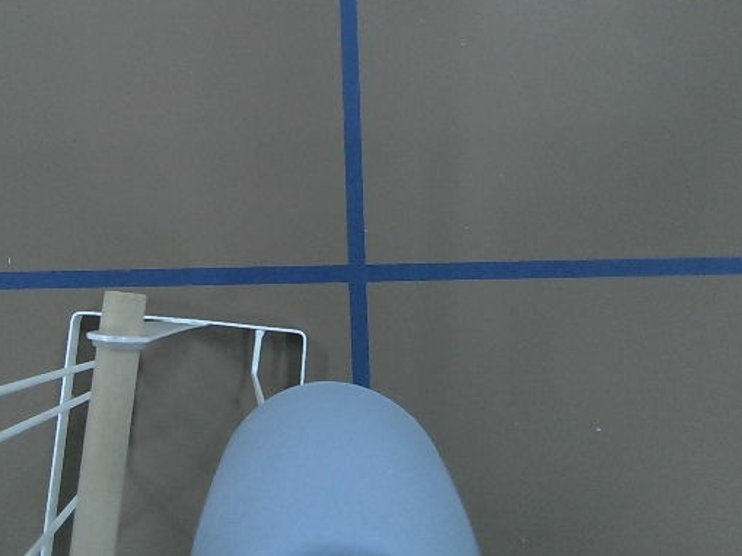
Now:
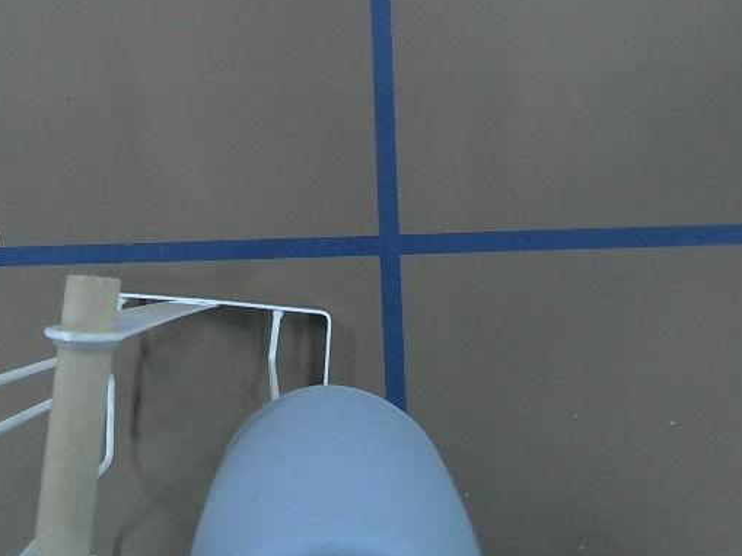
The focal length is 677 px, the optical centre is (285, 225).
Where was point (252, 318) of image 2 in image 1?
[236, 337]
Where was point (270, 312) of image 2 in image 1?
[252, 331]
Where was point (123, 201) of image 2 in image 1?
[123, 232]
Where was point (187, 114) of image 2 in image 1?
[181, 156]
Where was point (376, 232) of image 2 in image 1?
[346, 262]
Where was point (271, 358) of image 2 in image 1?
[254, 372]
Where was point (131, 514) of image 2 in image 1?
[126, 513]
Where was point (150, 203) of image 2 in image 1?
[147, 234]
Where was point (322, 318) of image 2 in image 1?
[299, 336]
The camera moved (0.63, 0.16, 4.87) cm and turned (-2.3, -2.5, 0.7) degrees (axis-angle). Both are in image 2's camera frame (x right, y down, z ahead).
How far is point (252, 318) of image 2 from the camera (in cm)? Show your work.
Match in image 1: (236, 337)
Lens distortion: small
Without the rotation = (236, 337) rotated by (2.3, 2.5, -0.7) degrees = (267, 309)
Shift in x = 267 − 252 = 15 px
Pixels from centre = 267 − 285 = -18 px
Depth = (focal length × move right − pixels from centre × move ahead) ÷ shift = (677 × 0.63 − (-18) × 4.87) ÷ 15 = (426.51 − (-87.66)) ÷ 15 = 514.17 ÷ 15 = 34.3 cm
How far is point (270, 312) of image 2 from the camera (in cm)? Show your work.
Match in image 1: (252, 331)
Lens distortion: small
Without the rotation = (252, 331) rotated by (2.3, 2.5, -0.7) degrees = (283, 303)
Shift in x = 283 − 270 = 13 px
Pixels from centre = 283 − 285 = -2 px
Depth = (focal length × move right − pixels from centre × move ahead) ÷ shift = (677 × 0.63 − (-2) × 4.87) ÷ 13 = (426.51 − (-9.74)) ÷ 13 = 436.25 ÷ 13 = 33.6 cm
